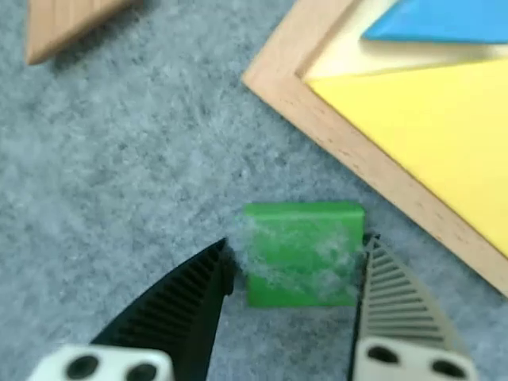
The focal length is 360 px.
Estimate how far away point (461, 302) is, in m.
0.129
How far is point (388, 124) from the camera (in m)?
0.092
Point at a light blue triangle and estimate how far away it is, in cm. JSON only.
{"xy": [473, 21], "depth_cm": 8.2}
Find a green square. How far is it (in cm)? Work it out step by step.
Pixel: (304, 245)
Opposite edges: (248, 255), (358, 253)
Size in the image = sqrt((358 - 248)^2 + (255 - 253)^2) = 110 px
True size ≈ 3.2 cm
Distance from the camera = focal length * true size / size in the image = 360 * 3.2 / 110 = 10.5 cm
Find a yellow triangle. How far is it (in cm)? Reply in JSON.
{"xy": [438, 119], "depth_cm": 9.1}
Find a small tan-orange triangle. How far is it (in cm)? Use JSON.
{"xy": [57, 23], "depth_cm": 8.2}
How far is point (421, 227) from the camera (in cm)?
11.6
